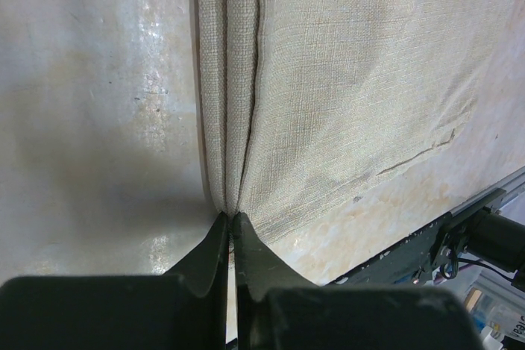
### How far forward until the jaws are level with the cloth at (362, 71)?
6 centimetres

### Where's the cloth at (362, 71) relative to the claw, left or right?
right

